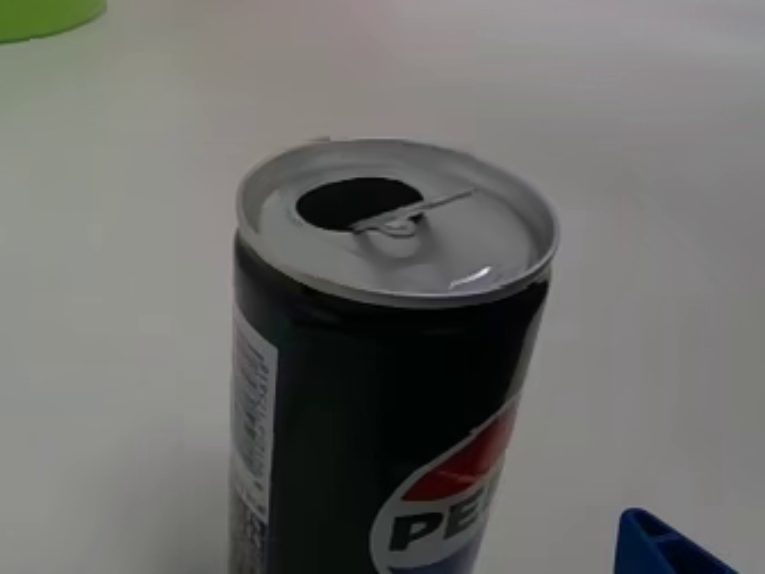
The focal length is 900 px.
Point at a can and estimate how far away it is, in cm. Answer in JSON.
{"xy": [383, 340], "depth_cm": 13.1}
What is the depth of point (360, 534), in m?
0.153
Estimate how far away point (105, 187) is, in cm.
36.1
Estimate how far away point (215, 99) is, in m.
0.438
